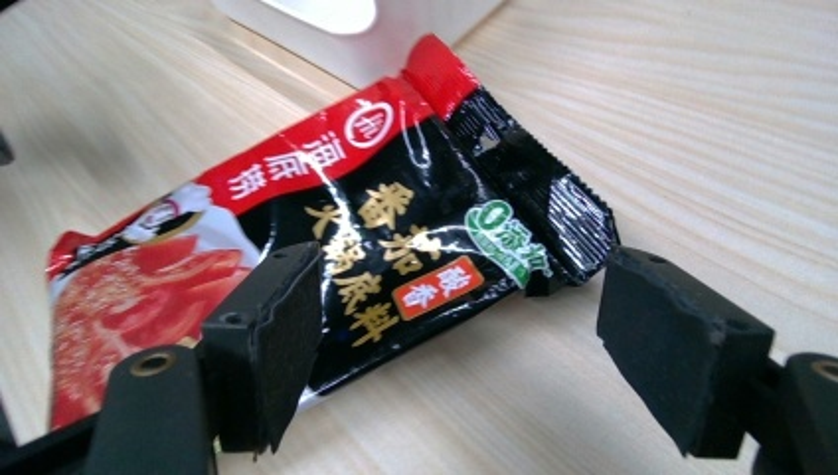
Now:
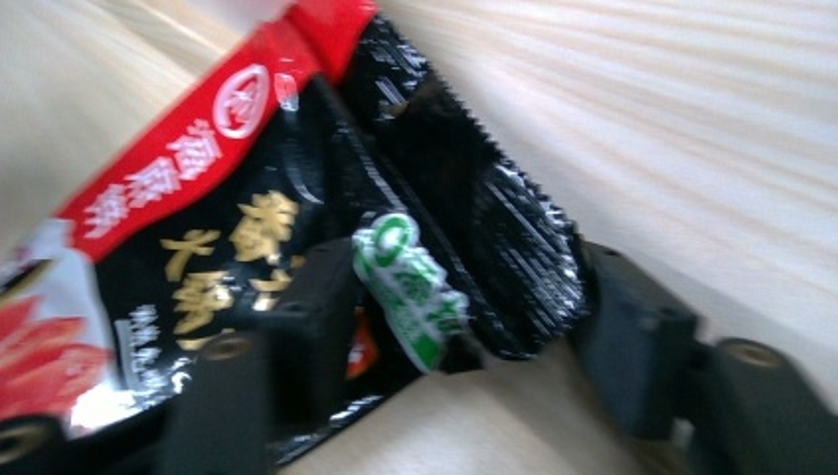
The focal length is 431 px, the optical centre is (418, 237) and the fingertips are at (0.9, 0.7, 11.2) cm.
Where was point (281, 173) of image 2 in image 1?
[401, 172]
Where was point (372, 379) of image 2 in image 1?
[479, 293]
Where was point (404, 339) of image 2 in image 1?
[505, 268]
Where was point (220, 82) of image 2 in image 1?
[348, 111]
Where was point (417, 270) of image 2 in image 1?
[515, 231]
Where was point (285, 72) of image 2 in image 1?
[406, 111]
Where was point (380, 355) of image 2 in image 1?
[484, 280]
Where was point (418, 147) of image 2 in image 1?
[510, 164]
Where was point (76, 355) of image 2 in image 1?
[241, 273]
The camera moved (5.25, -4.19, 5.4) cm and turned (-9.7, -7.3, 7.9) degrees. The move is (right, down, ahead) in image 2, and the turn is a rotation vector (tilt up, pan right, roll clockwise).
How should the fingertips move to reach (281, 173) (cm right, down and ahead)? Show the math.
Same point in image 1: (401, 172)
Lens distortion: small
Corrected for the turn = (401, 172) rotated by (9.7, 7.3, -7.9) degrees = (442, 94)
Disparity in x = 442 - 281 = 161 px
Pixels from centre = 442 - 418 = 24 px
Depth = (focal length × move right - pixels from centre × move ahead) / disparity = (431 × 5.25 - 24 × 5.4) / 161 = (2262.75 - 129.6) / 161 = 2133.15 / 161 = 13.2 cm
Right of the camera = (x - centre x) × depth / focal length = (281 - 418) × 13.2 / 431 = -4.2 cm
Down from the camera = (y - centre y) × depth / focal length = (173 - 237) × 13.2 / 431 = -2.0 cm
Offset = (right, down, depth) - fingertips = (-4.2, -2.0, 13.2) - (0.9, 0.7, 11.2) = (-5.1, -2.7, 2.0) cm
Between the fingers? no
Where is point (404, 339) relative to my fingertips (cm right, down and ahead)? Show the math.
Same point in image 1: (505, 268)
Lens distortion: small
Corrected for the turn = (505, 268) rotated by (9.7, 7.3, -7.9) degrees = (563, 178)
Disparity in y = 178 - 339 = -161 px
Pixels from centre = 178 - 237 = -59 px
Depth = (focal length × move down - pixels from centre × move ahead) / disparity = (431 × (-4.19) - (-59) × 5.4) / (-161) = (-1805.89 - (-318.6)) / (-161) = -1487.29 / (-161) = 9.2 cm
Right of the camera = (x - centre x) × depth / focal length = (404 - 418) × 9.2 / 431 = -0.3 cm
Down from the camera = (y - centre y) × depth / focal length = (339 - 237) × 9.2 / 431 = 2.2 cm
Offset = (right, down, depth) - fingertips = (-0.3, 2.2, 9.2) - (0.9, 0.7, 11.2) = (-1.2, 1.5, -2.0) cm
Between the fingers? yes
